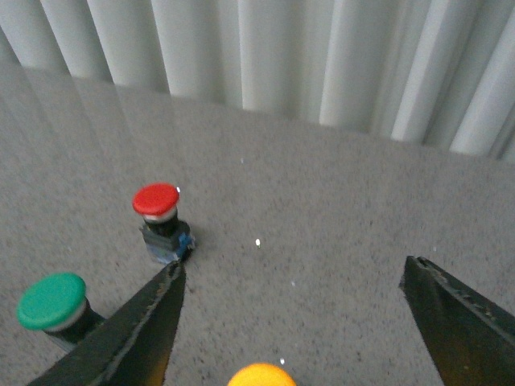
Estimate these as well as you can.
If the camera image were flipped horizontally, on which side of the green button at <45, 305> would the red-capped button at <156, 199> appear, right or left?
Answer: Left
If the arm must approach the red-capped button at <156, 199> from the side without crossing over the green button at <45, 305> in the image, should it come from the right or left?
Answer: Right
